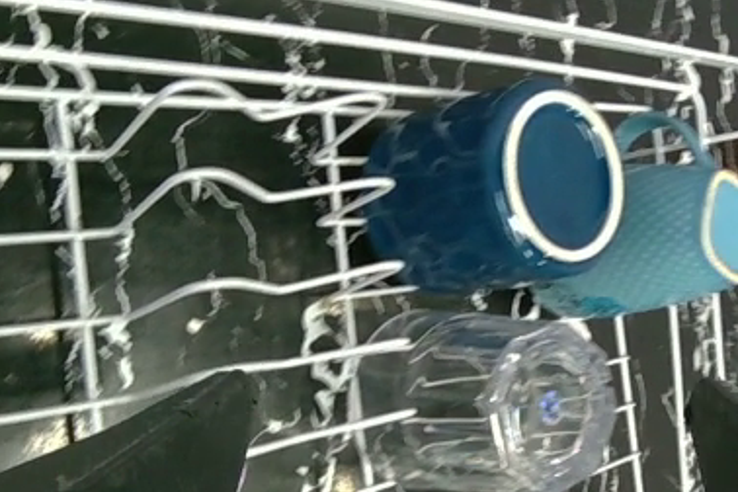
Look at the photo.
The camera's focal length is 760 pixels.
The way the light teal cup near column 686, row 243 must go, vertically in the frame, to land at the dish rack near column 100, row 100 is up.
To sit at the horizontal centre of the frame, the dish rack near column 100, row 100 should move right.
With the light teal cup near column 686, row 243 as the reference, the blue cup near column 504, row 198 lies to the left in the picture.
The answer for where the blue cup near column 504, row 198 is vertically in the image relative to the dish rack near column 100, row 100 is down.
